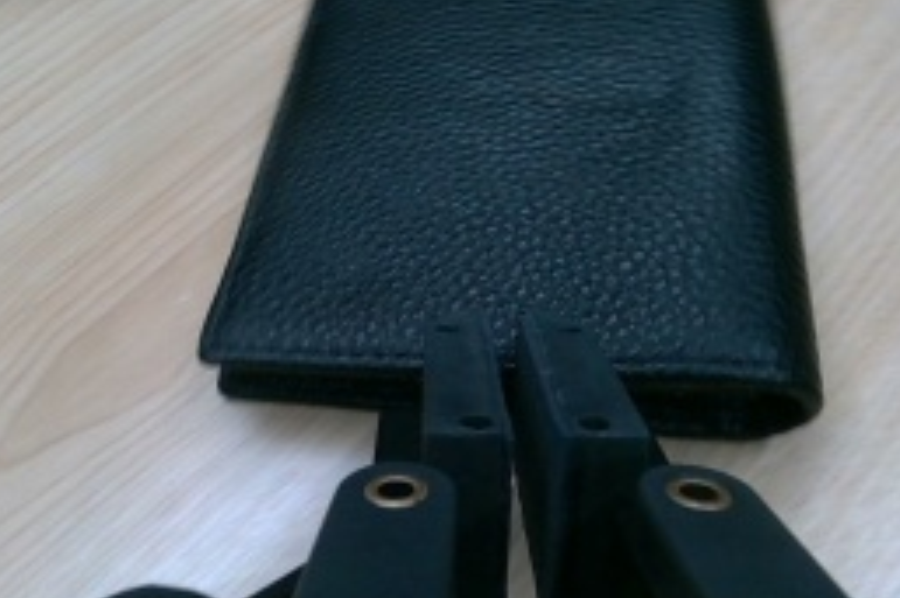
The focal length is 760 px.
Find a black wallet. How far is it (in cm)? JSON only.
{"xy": [527, 159], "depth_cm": 13.1}
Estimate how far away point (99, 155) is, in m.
0.169
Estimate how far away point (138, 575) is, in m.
0.119
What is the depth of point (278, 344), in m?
0.110
